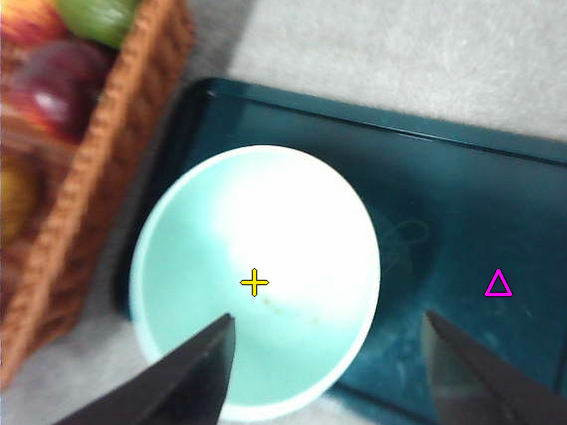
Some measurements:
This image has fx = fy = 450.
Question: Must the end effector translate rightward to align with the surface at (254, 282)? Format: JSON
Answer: {"value": false}

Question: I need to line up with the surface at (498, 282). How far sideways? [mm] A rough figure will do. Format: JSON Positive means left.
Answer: {"left_mm": -85}

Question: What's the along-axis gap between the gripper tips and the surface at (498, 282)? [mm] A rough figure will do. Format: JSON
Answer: {"value_mm": 95}

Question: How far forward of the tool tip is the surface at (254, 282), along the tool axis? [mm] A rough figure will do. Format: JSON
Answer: {"value_mm": 125}

